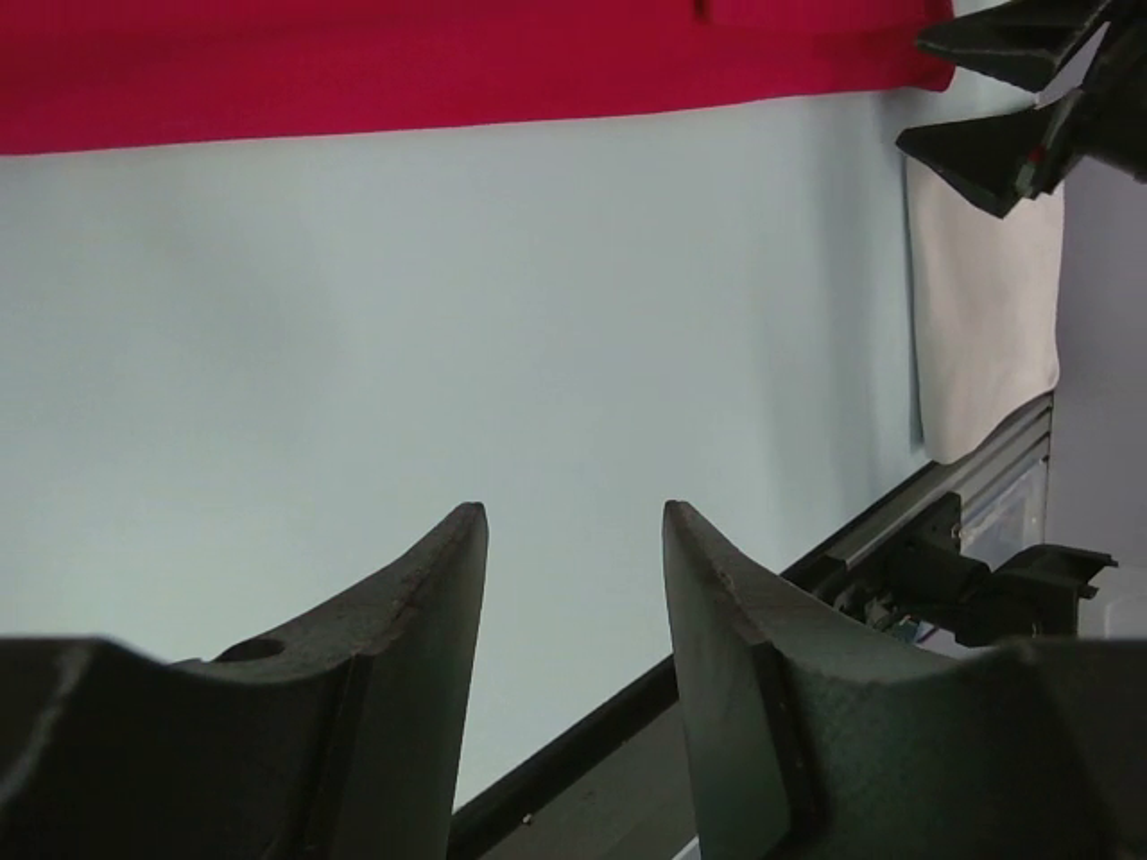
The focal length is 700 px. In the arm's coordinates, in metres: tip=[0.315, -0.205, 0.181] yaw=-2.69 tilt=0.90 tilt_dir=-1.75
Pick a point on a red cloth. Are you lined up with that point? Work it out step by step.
Red cloth: pixel (97, 72)
Spot straight below the gripper: (324, 402)
Offset right in the image ≈ -0.063 m
Offset up in the image ≈ 0.112 m
Image right, in the arm's axes = (cos(yaw), sin(yaw)) = (cos(-2.69), sin(-2.69)) = (-0.900, -0.436)
Image up, in the arm's axes = (-sin(yaw), cos(yaw)) = (0.436, -0.900)
Move = offset right · image right + offset up · image up = -0.063 · (-0.900, -0.436) + 0.112 · (0.436, -0.900) = (0.106, -0.073) m
Goal = tip + move = (0.315, -0.205) + (0.106, -0.073) = (0.421, -0.278) m
Length of the move = √(0.106² + (-0.073)²) = 0.129 m
Lined up (within 0.02 m)? 0.129 ≥ 0.02, so no
